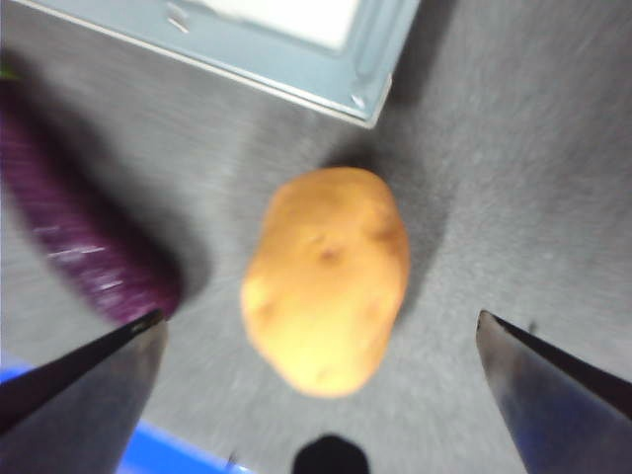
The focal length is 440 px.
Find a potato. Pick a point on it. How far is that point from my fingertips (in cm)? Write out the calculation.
Where the fingertips would meet: at (323, 321), depth ≈ 13.4 cm
Potato: at (323, 290), depth ≈ 15.3 cm
Ahead = object depth − fingertip depth = 15.3 − 13.4 = 1.9 cm
Right of the fingertips ≈ 0.0 cm
Down from the fingertips ≈ -0.7 cm
Distance = √(ahead² + right² + down²) = √(1.9² + 0.0² + (-0.7)²) = 2.0 cm
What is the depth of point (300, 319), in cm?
15.6
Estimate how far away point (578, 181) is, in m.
0.190
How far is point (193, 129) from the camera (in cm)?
21.5
